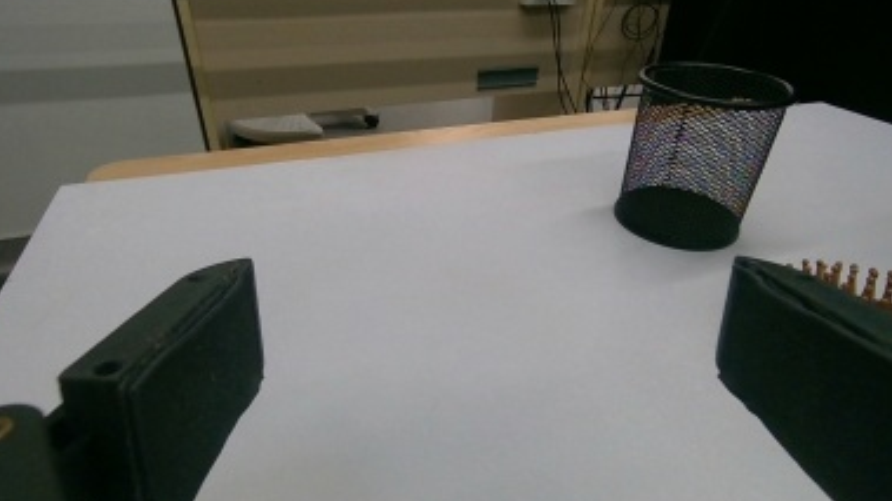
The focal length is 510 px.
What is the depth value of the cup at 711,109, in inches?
11.1in
